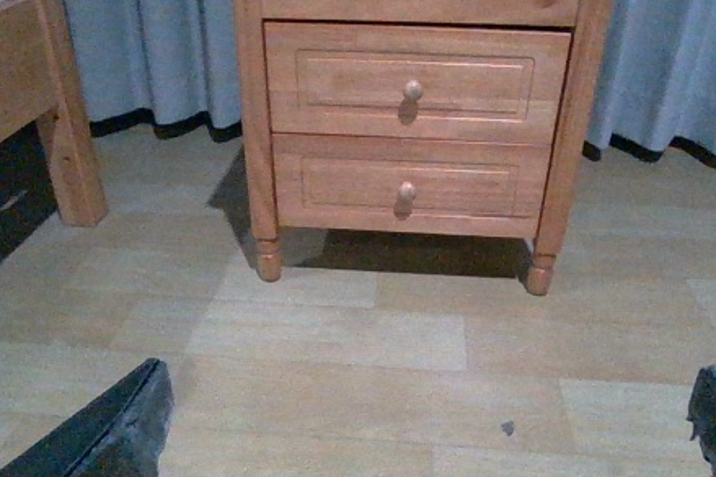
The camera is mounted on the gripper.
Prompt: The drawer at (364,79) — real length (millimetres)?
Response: 368

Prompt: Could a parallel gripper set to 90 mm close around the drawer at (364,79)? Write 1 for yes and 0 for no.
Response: 0

